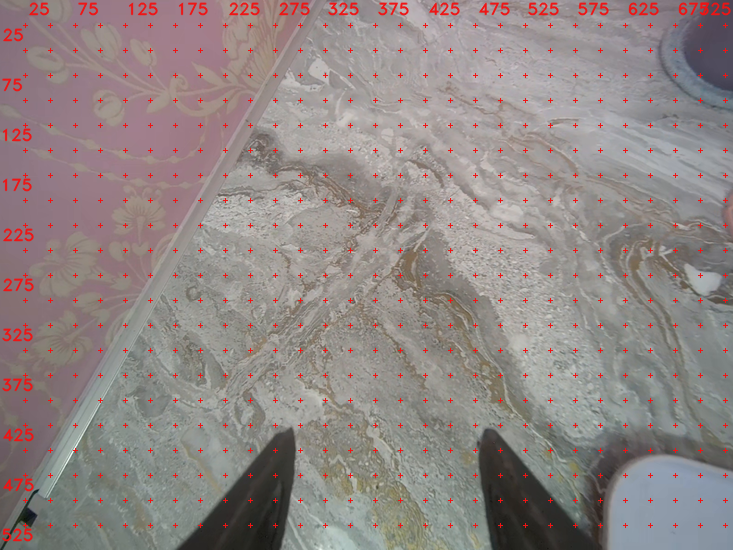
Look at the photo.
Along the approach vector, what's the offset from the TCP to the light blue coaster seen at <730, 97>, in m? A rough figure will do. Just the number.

0.20

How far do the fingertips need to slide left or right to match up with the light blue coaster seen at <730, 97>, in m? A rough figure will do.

right by 0.27

